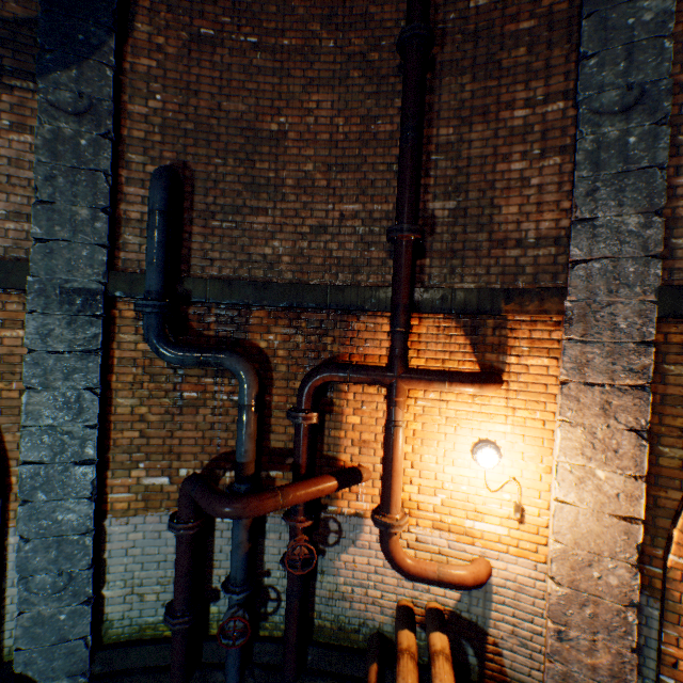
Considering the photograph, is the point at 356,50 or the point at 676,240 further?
the point at 356,50

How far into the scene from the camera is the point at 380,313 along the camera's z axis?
13.1 feet

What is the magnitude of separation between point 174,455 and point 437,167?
14.7ft

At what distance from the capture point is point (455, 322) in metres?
3.79

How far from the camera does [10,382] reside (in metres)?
3.58

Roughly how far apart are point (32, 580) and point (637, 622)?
5.92 metres

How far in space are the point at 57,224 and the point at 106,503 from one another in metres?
3.07

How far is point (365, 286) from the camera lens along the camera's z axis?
390cm

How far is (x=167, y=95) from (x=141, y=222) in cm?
149

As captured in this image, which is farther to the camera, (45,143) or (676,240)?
(45,143)

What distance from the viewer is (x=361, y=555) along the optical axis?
4020mm

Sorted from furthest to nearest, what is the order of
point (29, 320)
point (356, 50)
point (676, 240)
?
point (356, 50) → point (29, 320) → point (676, 240)

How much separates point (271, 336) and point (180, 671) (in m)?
3.76

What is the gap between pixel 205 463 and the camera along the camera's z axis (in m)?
4.07

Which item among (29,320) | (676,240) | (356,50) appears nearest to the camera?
(676,240)

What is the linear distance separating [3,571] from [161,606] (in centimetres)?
166

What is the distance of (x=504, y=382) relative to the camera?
3.63 m

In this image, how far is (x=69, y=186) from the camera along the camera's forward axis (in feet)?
11.6

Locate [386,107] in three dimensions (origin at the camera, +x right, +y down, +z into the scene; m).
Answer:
(0.53, -2.72, 3.96)

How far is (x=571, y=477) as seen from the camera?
322cm

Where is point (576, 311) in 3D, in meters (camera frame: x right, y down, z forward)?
(2.22, -0.29, 3.21)

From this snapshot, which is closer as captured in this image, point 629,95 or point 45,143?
point 629,95

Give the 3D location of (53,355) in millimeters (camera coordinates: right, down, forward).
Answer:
(-2979, 149, 3537)
